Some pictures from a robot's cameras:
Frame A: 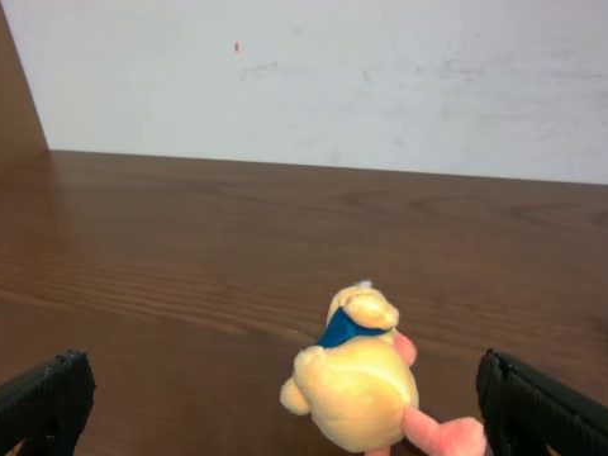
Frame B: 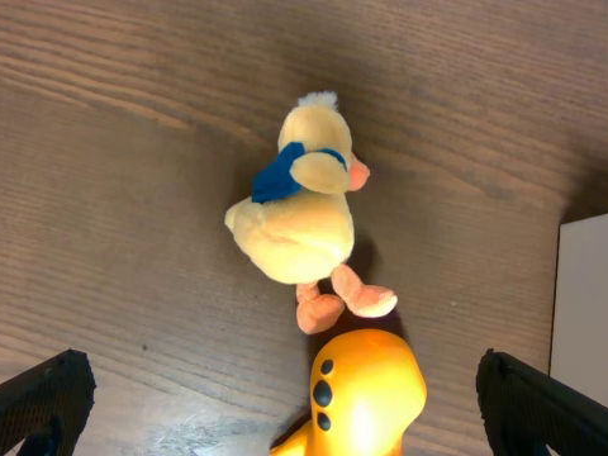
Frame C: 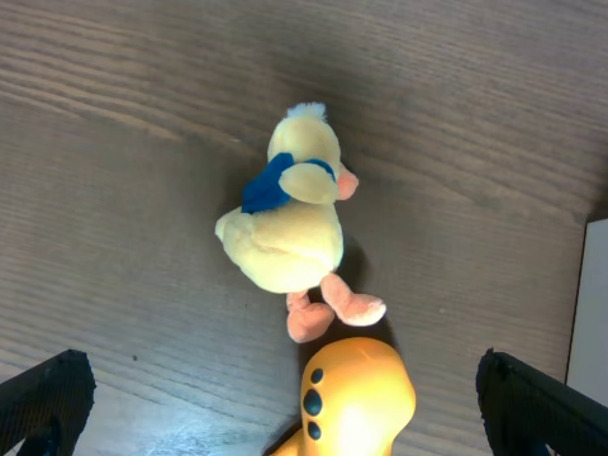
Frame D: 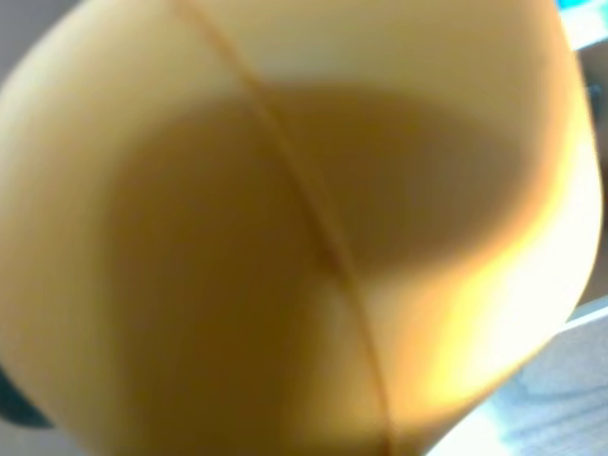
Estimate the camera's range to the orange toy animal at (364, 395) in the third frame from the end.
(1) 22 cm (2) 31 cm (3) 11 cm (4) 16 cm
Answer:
1
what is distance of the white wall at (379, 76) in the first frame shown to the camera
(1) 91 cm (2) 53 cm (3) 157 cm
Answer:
2
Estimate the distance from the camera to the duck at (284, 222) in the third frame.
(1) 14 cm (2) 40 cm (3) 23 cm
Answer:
3
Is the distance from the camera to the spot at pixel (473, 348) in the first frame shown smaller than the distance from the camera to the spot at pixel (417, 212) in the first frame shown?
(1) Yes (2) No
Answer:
1
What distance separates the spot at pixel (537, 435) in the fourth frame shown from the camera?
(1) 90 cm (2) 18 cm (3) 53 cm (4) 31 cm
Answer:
4
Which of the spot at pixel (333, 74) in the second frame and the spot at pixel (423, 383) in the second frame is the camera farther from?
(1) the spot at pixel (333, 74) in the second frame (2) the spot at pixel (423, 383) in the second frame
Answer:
1
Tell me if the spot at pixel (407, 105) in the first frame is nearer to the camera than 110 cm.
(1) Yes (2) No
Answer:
1
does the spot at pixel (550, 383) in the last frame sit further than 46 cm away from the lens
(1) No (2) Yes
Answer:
1
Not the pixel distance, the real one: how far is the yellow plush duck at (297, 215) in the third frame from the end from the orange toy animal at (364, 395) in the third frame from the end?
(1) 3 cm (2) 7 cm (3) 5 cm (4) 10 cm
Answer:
4
